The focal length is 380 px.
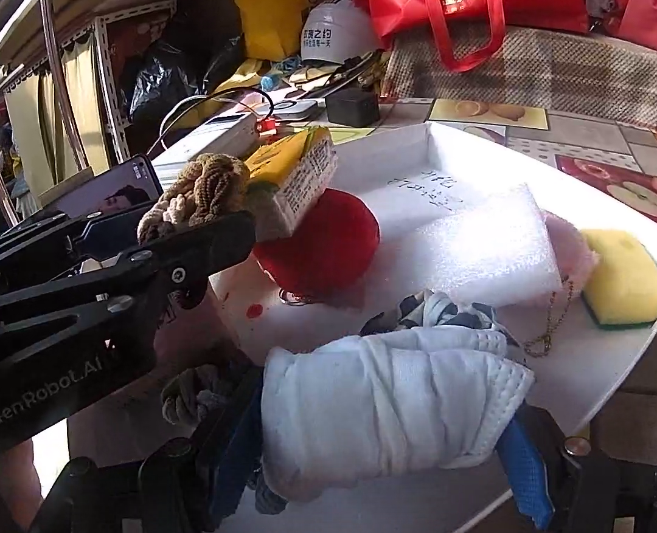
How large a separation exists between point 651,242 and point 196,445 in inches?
9.18

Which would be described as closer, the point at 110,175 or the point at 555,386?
the point at 555,386

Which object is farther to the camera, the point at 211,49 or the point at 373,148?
the point at 211,49

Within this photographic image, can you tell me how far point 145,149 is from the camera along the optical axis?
0.982 meters

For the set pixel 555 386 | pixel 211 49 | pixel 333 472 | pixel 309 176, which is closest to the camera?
pixel 333 472

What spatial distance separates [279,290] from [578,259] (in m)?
0.162

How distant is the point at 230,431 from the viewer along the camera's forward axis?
8.4 cm

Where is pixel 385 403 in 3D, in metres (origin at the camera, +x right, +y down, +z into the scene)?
(0.014, 0.034, 0.089)

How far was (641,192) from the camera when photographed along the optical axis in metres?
0.250

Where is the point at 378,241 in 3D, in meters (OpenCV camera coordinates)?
(0.027, -0.013, 0.199)

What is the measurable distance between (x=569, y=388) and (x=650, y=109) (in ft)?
1.887

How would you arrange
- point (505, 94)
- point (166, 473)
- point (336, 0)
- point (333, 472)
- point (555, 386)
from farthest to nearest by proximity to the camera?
point (336, 0)
point (505, 94)
point (555, 386)
point (333, 472)
point (166, 473)

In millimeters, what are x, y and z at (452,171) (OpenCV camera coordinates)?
(103, -81, 298)

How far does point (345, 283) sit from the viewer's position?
0.641 ft

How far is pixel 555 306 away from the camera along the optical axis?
168 millimetres

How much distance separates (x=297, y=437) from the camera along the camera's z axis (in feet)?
0.292

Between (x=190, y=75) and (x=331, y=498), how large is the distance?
3.174 feet

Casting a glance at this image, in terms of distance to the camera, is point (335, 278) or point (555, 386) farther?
point (335, 278)

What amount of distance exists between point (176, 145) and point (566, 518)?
0.441 metres

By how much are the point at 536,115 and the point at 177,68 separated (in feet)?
2.712

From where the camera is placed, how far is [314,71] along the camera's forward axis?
0.741m

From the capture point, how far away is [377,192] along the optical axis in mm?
295

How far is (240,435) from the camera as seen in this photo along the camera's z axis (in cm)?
8.7
